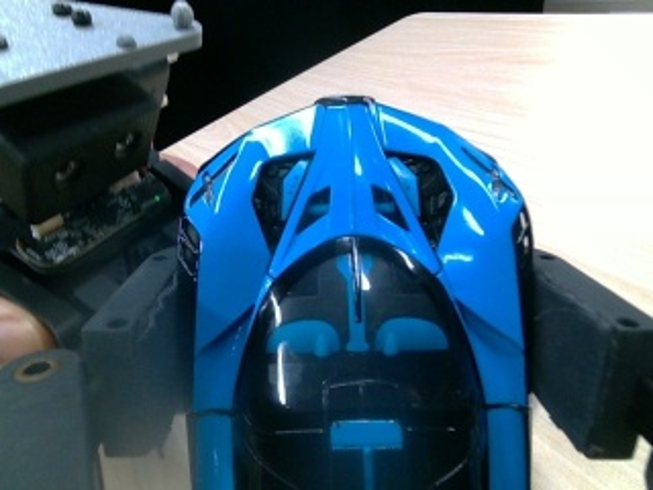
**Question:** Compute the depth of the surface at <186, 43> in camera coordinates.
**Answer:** Depth: 110 millimetres.

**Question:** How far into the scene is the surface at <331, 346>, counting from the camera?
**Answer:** Around 68 millimetres.

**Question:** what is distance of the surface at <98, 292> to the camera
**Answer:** It's roughly 120 millimetres from the lens.

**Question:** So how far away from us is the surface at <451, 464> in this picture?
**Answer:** Depth: 69 millimetres.

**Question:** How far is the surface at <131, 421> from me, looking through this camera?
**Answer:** 63 millimetres.

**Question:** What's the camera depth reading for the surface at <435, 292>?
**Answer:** 72 millimetres from the camera.

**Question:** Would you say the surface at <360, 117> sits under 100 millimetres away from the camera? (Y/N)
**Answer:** Y

